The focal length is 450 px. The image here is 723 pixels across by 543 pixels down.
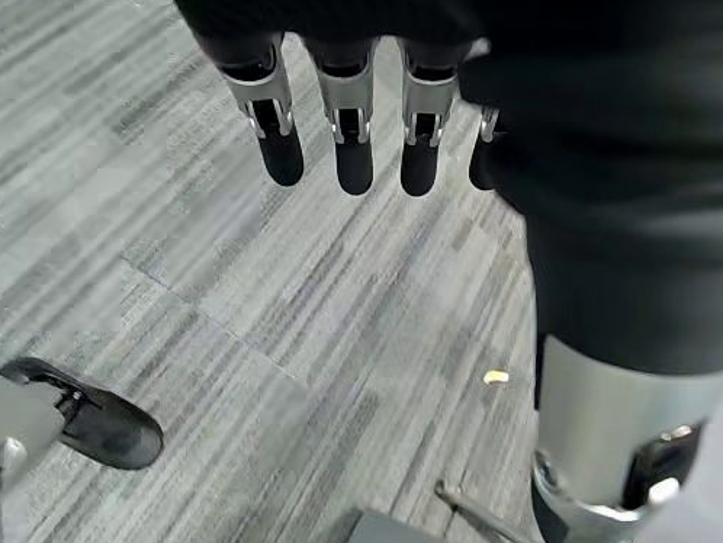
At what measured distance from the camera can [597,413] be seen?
0.234 feet

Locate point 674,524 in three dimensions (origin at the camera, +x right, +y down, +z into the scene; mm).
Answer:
(574, 468, 763)

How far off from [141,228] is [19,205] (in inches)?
5.02

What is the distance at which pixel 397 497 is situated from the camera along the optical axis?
0.65 meters

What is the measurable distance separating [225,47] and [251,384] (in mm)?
569

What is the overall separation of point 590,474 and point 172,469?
588 mm

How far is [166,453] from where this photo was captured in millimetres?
561

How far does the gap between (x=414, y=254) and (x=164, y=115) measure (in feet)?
1.40

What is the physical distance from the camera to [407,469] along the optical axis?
66.9 centimetres

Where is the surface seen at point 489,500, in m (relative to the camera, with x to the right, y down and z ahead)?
(0.208, 0.377, 0.711)

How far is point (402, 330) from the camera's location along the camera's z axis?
0.73 metres

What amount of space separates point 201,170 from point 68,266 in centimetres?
20.6

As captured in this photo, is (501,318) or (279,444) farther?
(501,318)

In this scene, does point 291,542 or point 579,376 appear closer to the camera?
point 579,376

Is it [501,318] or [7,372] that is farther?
[501,318]

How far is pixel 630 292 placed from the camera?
5.8cm

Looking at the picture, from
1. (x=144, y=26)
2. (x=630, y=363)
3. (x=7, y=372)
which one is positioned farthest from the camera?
(x=144, y=26)

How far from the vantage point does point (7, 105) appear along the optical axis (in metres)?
0.60

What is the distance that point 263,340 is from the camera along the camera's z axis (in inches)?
25.15

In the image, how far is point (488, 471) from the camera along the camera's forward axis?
72.4 cm

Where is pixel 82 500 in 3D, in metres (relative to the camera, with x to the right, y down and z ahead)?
(-0.309, 0.254, 0.522)

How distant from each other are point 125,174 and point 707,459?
1.09 m

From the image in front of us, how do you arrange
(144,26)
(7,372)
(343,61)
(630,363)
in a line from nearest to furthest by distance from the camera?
(630,363), (343,61), (7,372), (144,26)
